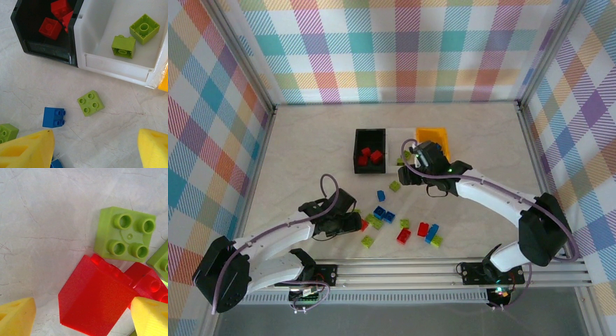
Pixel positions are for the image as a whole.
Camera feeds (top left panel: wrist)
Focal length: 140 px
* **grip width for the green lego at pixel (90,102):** 1.3 in
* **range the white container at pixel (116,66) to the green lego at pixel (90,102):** 2.7 in
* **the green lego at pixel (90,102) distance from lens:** 8.4 in
